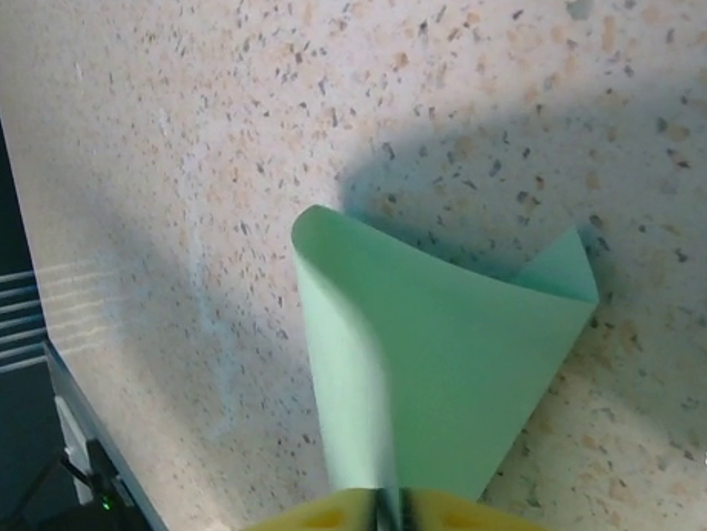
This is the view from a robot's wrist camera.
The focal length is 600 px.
Input: Tell me the distance between the camera and the paper near (459, 366). Report lengths in inches.
Output: 4.4 inches
Input: which is nearer, the surface at (520, 378) or the surface at (43, 392)
Output: the surface at (520, 378)
Input: What's the camera depth reading for the surface at (13, 77)? Report lengths in inches.
Output: 20.0 inches
Input: Camera-wise, the surface at (548, 395) or the surface at (270, 187), which is closer?
Output: the surface at (548, 395)
